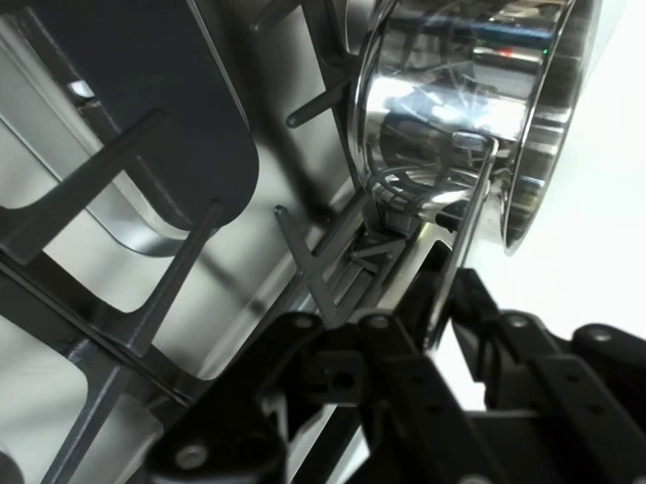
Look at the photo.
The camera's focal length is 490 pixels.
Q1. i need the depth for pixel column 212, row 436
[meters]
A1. 0.087 meters

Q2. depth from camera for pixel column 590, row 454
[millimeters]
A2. 73 millimeters

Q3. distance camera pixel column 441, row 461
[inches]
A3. 2.8 inches

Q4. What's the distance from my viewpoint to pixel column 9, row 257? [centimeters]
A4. 16.5 centimeters

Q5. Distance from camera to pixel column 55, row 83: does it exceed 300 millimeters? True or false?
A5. false

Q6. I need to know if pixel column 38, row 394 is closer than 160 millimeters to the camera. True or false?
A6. false

